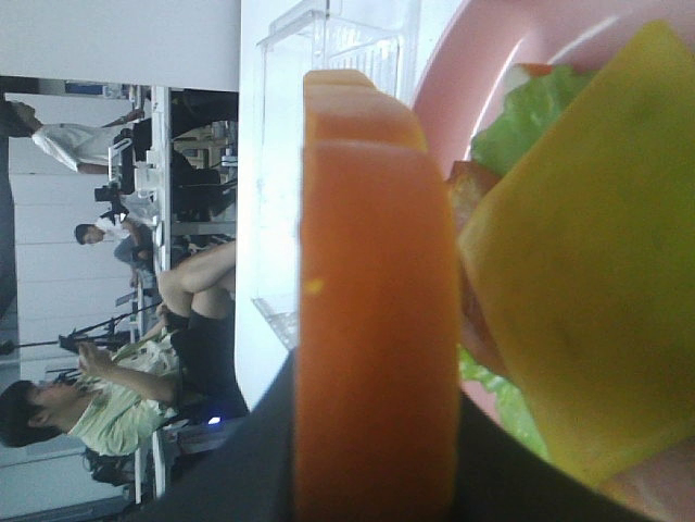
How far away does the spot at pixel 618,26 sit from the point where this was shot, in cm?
Estimated at 15.7 centimetres.
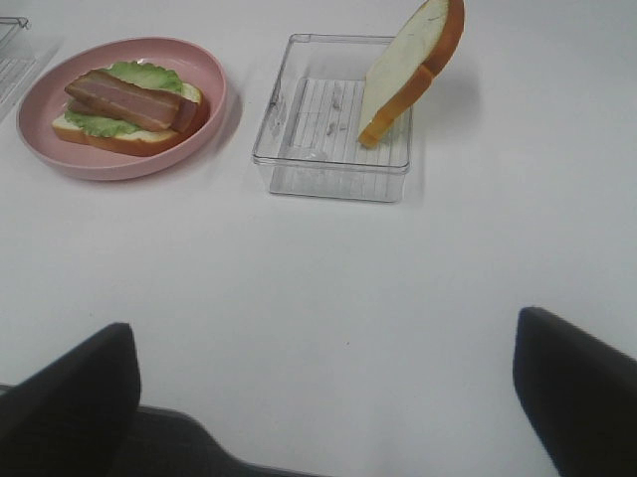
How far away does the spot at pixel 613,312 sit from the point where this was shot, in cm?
Estimated at 36.1 centimetres.
